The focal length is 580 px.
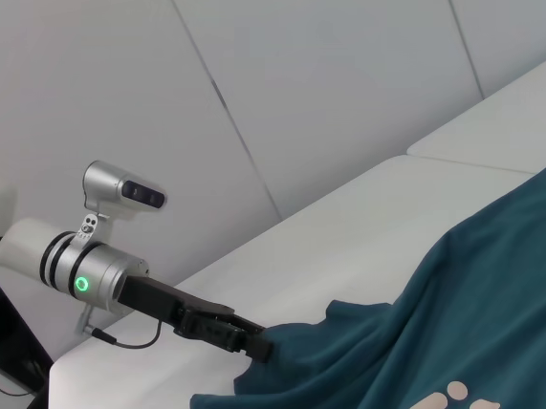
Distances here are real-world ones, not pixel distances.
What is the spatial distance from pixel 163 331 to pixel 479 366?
0.428 meters

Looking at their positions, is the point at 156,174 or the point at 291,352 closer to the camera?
the point at 291,352

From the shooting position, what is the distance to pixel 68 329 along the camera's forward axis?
2.788 feet

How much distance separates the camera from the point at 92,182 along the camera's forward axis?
0.559 meters

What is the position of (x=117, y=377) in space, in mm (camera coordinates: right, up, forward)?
(-181, -201, 679)

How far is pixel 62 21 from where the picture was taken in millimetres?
778

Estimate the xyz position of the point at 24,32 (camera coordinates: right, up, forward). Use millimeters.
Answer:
(-327, 226, 766)

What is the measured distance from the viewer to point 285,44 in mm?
877

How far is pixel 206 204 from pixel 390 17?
41.0cm

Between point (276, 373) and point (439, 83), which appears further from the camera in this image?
point (439, 83)

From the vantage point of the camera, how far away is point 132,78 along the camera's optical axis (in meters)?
0.827

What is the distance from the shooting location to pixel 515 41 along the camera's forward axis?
96.6 centimetres

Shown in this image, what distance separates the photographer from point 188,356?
643 mm

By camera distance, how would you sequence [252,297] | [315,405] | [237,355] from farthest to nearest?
[252,297]
[237,355]
[315,405]

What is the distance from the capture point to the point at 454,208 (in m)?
0.663

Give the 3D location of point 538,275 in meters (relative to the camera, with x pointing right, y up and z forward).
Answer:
(0.218, -0.058, 0.481)

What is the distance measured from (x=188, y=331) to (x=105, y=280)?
9.2 cm

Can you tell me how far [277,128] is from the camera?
0.905m

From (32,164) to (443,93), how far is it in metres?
0.644

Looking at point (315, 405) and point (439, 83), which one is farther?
point (439, 83)

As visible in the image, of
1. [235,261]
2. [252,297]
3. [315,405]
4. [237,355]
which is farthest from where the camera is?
[235,261]

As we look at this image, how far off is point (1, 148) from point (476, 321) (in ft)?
2.100

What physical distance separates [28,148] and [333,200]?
43.7 cm
